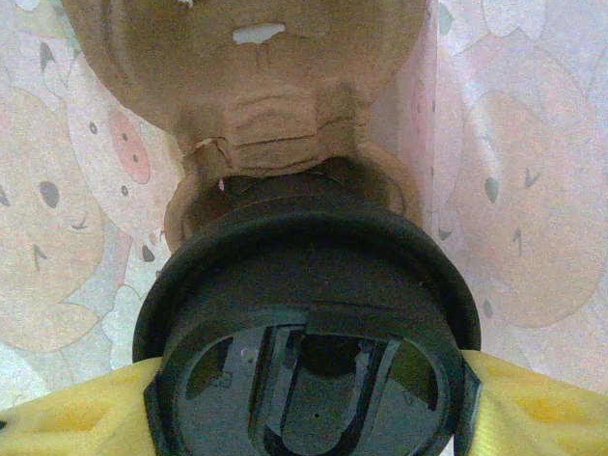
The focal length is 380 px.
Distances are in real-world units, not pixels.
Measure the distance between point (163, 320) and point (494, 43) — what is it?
15.2cm

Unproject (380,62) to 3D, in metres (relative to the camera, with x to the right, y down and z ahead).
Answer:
(0.026, -0.055, 0.124)

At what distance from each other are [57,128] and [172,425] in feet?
0.437

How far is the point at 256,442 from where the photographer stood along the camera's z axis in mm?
83

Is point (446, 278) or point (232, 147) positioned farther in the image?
point (232, 147)

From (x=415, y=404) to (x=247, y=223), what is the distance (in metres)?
0.054

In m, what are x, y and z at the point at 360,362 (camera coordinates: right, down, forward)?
(0.012, 0.028, 0.077)

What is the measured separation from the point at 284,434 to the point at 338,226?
0.048m

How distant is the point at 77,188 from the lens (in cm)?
16.4

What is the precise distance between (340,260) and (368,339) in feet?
0.056

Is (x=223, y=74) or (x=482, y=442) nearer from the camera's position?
(x=482, y=442)

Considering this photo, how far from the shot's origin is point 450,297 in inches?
3.60

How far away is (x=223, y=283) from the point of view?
0.079 meters

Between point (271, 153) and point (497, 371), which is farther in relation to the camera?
point (271, 153)

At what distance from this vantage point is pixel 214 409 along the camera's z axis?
79 millimetres

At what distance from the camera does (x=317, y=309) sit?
0.068m

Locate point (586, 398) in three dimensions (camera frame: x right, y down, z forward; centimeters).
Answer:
(5.1, 3.1, 6.8)

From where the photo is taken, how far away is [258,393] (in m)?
0.078

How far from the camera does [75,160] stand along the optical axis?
6.25 inches

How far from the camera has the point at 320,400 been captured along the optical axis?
80 millimetres
